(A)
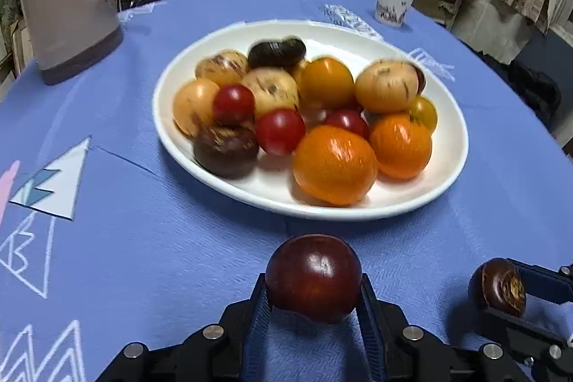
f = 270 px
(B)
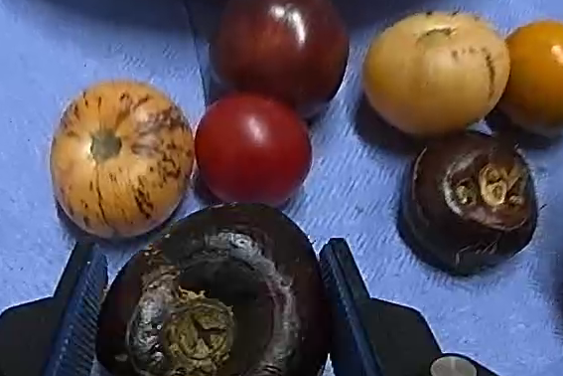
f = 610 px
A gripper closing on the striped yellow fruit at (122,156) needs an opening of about 3.7 cm.
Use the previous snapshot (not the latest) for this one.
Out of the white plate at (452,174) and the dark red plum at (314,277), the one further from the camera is the white plate.
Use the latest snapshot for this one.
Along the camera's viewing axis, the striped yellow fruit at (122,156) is 14.8 cm out.
